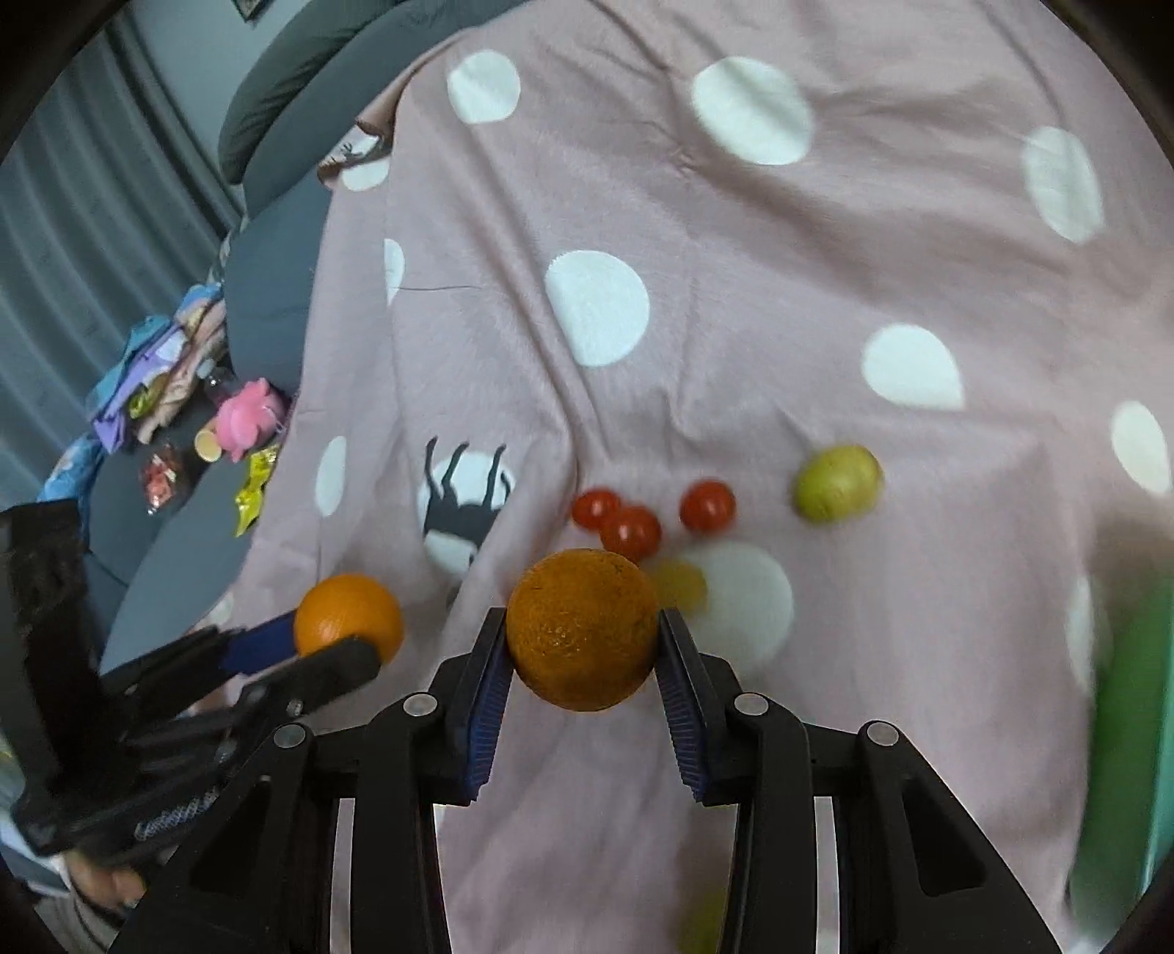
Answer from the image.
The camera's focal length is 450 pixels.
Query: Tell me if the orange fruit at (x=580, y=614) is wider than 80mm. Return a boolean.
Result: false
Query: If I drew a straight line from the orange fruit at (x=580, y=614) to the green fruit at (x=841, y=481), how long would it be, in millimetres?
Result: 152mm
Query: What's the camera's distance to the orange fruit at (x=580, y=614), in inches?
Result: 3.8in
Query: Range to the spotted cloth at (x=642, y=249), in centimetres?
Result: 24.2cm
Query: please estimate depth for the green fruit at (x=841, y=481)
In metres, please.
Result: 0.184m
